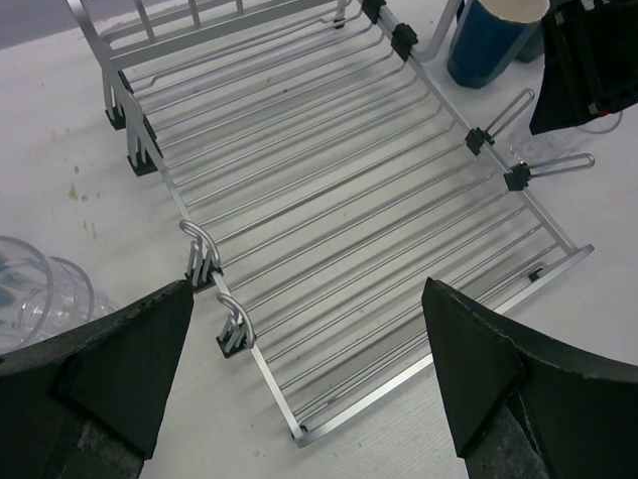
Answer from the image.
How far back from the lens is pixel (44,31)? Roughly 50.8 centimeters.
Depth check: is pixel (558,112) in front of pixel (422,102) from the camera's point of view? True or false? True
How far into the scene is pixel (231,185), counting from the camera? Roughly 43.7 centimeters from the viewpoint.
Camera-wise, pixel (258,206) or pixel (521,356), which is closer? Pixel (521,356), I think.
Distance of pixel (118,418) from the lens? The depth is 9.8 centimeters.
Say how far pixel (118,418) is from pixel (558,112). Straight line: 40.7 centimeters.
